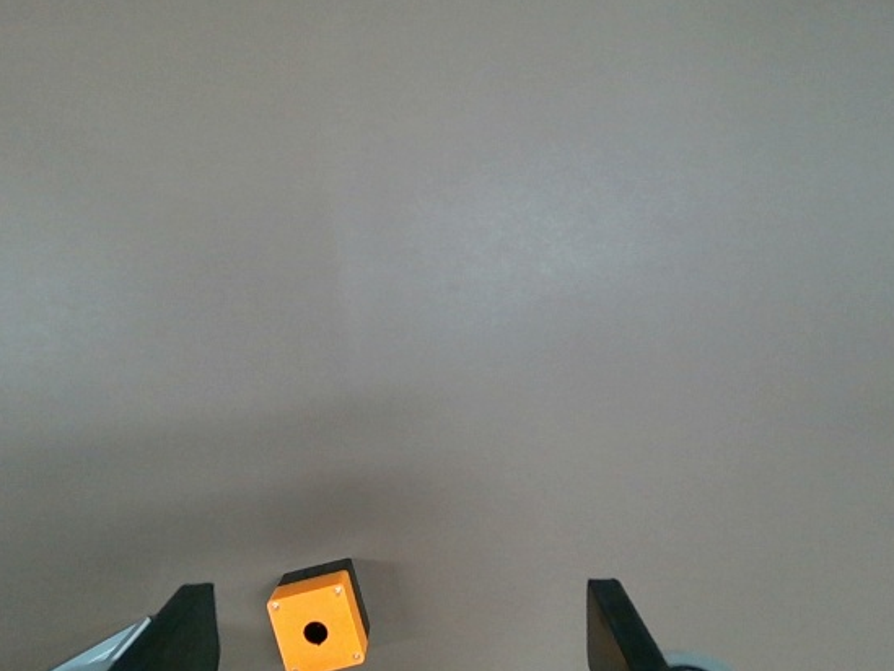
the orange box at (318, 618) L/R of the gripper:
left
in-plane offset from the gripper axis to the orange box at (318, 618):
0.10m to the left, 0.22m down
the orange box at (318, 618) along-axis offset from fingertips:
0.38m
